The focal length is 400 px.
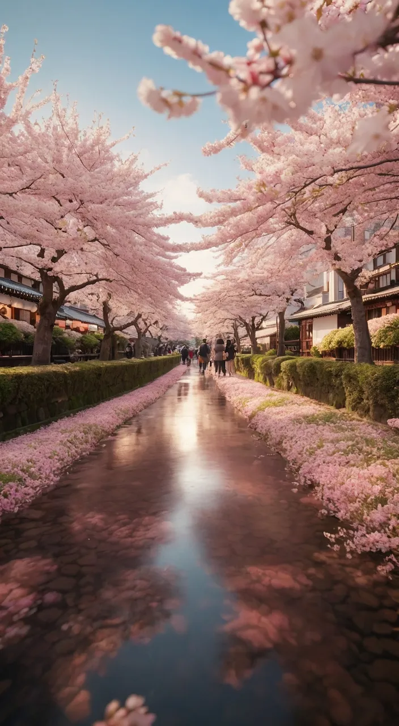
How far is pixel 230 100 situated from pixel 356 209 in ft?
29.6

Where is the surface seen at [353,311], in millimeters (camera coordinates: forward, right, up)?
(11531, 4455, 1496)

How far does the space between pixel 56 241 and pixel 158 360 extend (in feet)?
60.1

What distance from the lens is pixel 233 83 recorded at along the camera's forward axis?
191cm

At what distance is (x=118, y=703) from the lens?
1955mm

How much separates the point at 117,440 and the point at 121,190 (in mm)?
6104

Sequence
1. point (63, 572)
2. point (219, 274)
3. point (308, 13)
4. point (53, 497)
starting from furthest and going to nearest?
point (219, 274)
point (53, 497)
point (63, 572)
point (308, 13)

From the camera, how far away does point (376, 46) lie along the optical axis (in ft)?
5.88

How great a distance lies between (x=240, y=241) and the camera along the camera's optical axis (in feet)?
24.6

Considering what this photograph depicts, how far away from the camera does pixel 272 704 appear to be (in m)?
1.94

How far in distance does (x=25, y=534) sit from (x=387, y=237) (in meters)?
11.4

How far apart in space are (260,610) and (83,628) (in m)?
1.16

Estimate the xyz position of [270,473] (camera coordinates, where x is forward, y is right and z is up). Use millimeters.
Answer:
(5945, 1058, -1648)

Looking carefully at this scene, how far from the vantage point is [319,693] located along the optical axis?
1994mm

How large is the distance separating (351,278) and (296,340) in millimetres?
25693

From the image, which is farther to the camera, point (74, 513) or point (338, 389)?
point (338, 389)

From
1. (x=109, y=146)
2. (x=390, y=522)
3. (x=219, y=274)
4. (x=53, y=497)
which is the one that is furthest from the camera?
(x=219, y=274)

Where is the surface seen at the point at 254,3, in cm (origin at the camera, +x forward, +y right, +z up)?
(182, 25, 163)

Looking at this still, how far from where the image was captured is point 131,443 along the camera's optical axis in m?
8.11

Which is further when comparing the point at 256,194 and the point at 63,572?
the point at 256,194

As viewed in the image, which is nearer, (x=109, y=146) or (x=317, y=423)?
(x=317, y=423)

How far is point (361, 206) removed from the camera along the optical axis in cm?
799

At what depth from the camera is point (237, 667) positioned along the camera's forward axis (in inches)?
86.2
